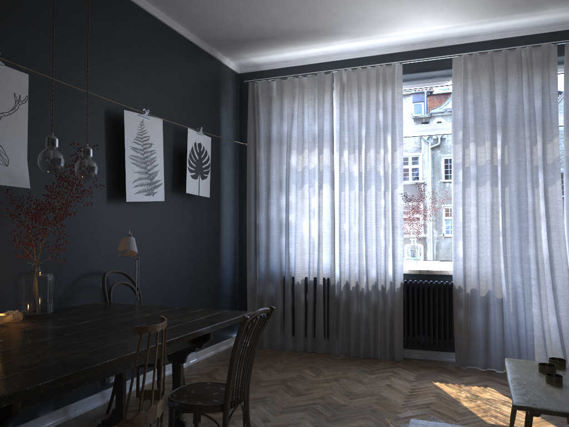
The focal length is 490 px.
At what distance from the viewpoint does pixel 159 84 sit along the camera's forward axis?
408 cm

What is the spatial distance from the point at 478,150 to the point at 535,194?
0.60 meters

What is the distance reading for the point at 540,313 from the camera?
410 cm

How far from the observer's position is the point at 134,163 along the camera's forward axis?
143 inches

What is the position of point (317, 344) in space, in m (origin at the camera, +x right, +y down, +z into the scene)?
(0.32, 1.21, 4.83)

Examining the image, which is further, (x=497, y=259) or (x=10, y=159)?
(x=497, y=259)

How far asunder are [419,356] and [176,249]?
2.46 metres

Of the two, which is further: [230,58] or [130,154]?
[230,58]

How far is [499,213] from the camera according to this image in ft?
13.9

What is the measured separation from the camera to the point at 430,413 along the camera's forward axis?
10.5 ft

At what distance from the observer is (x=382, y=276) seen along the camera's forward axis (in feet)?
15.2

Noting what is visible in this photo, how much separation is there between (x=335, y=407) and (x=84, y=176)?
2181mm

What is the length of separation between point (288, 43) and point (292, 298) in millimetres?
2503

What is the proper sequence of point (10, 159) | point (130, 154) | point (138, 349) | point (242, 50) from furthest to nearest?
point (242, 50), point (130, 154), point (10, 159), point (138, 349)

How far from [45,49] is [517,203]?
148 inches

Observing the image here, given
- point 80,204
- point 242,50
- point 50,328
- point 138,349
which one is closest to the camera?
point 138,349

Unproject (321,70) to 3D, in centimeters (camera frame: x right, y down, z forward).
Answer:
(38, -156, 509)

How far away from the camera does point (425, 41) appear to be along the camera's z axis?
4.69m

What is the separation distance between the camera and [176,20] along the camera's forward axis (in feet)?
13.8

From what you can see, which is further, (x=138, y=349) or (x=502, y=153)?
(x=502, y=153)

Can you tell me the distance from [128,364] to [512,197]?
3459mm

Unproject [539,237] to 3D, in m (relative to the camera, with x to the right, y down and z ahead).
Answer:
(2.12, 0.13, 4.09)

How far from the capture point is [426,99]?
491cm
